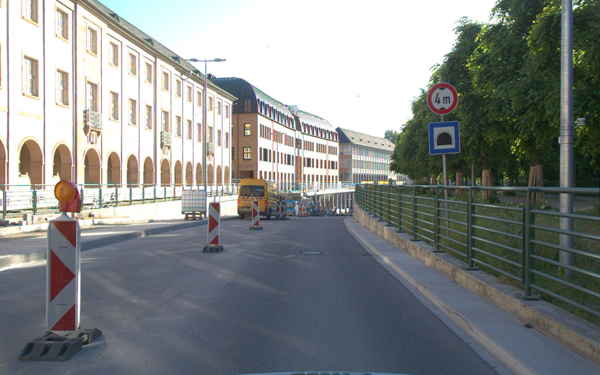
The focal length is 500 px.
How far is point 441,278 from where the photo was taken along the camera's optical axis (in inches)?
323

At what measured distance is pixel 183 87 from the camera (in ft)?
179

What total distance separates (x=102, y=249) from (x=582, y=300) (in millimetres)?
10752

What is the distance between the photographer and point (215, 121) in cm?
6500

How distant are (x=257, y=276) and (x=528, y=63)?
13.0 metres

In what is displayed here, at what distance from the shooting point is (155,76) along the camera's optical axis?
155ft

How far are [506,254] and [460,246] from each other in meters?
2.09

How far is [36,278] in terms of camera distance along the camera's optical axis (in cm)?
829

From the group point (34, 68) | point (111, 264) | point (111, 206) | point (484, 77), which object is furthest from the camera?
point (111, 206)

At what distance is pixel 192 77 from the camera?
56.8 m

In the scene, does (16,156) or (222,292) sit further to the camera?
(16,156)

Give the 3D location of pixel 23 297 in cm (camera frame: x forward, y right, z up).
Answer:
(677, -377, -145)

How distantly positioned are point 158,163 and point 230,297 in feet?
140

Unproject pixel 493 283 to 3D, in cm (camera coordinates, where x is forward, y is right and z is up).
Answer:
(666, 248, -125)

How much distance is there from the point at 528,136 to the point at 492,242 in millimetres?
17209

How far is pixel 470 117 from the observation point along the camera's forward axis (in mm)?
22470

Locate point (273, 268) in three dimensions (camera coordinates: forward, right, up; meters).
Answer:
(9.94, -0.62, -1.58)

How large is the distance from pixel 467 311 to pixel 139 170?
41194 mm

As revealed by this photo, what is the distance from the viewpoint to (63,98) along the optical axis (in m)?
32.3

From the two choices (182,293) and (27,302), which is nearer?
(27,302)

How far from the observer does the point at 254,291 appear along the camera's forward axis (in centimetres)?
768

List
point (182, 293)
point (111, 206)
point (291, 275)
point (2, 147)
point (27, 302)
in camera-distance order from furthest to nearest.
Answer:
point (111, 206)
point (2, 147)
point (291, 275)
point (182, 293)
point (27, 302)

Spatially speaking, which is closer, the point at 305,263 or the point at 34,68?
the point at 305,263
